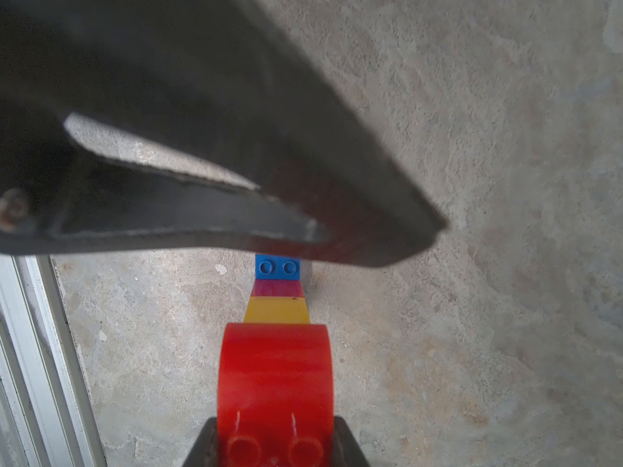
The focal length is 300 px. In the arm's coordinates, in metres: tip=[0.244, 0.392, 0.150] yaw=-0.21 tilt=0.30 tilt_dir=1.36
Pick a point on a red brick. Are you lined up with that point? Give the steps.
Red brick: at (275, 374)
Where the gripper would land: (275, 431)
Gap right in the image ≈ 0.000 m
Gap up in the image ≈ 0.023 m
Image right, in the arm's axes = (cos(yaw), sin(yaw)) = (cos(-0.21), sin(-0.21)) = (0.978, -0.208)
Image up, in the arm's axes = (-sin(yaw), cos(yaw)) = (0.208, 0.978)
Move = gap right * image right + gap up * image up = 0.000 * (0.978, -0.208) + 0.023 * (0.208, 0.978) = (0.005, 0.022) m
Goal = tip + move = (0.244, 0.392) + (0.005, 0.022) = (0.249, 0.414) m
Length of the move = sqrt(0.005^2 + 0.022^2) = 0.023 m
Lined up (within 0.02 m)? 0.023 >= 0.02, so no
